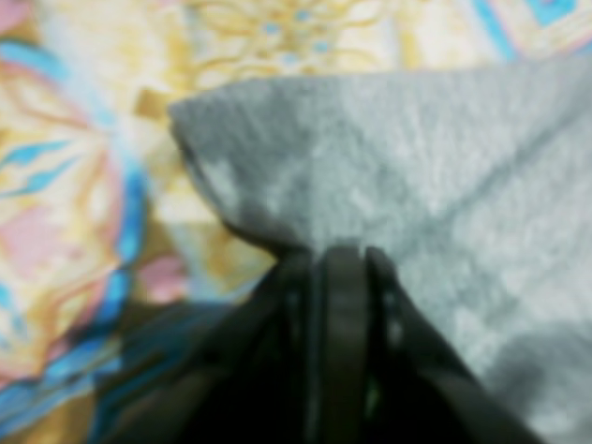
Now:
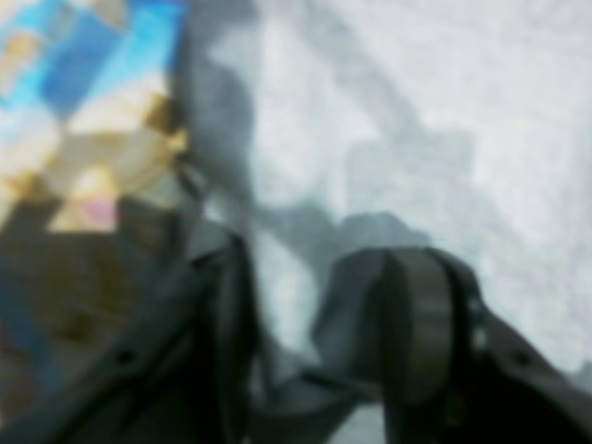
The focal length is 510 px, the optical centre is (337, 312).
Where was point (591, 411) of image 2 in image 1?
on the gripper
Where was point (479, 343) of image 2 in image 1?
on the gripper
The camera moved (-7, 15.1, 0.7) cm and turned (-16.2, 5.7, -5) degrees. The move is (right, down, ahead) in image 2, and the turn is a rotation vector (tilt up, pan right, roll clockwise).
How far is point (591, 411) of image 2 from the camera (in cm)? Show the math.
In image 1: it moves with the camera, so can't triangulate
Depth by eye ≈ 6.9 cm
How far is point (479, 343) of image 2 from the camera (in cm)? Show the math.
In image 1: it moves with the camera, so can't triangulate
Depth by eye ≈ 8.6 cm
